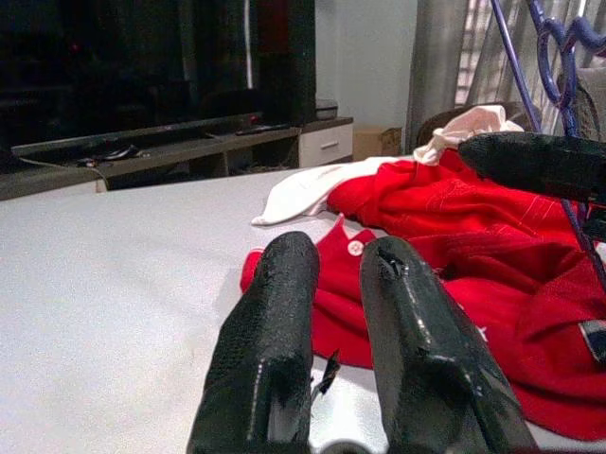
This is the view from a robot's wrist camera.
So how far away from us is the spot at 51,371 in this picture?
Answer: 10.3in
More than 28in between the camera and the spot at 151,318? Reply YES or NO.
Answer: NO
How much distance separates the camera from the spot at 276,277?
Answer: 3.1in
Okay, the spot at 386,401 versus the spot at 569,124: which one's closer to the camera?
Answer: The spot at 386,401
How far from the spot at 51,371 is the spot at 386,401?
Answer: 10.8in
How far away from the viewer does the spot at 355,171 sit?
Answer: 21.5in
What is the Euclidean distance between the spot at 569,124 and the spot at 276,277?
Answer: 8.2in
